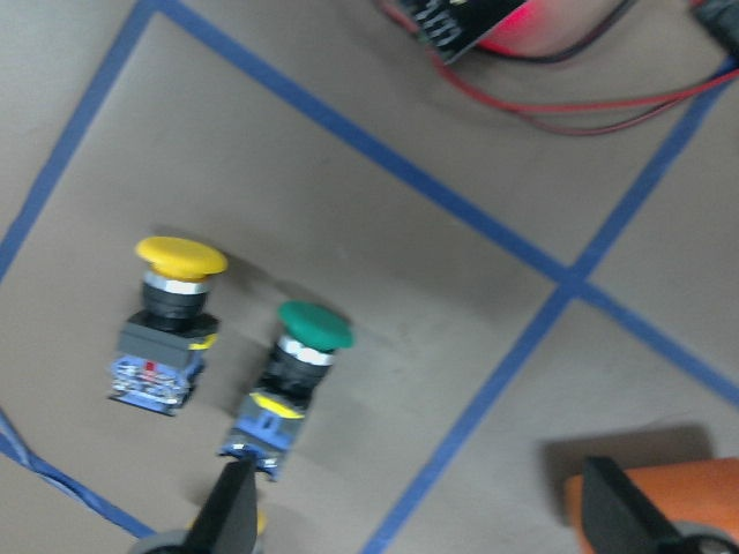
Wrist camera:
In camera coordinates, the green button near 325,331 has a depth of 0.24 m.
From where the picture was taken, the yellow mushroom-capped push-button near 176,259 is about 0.24 m away.
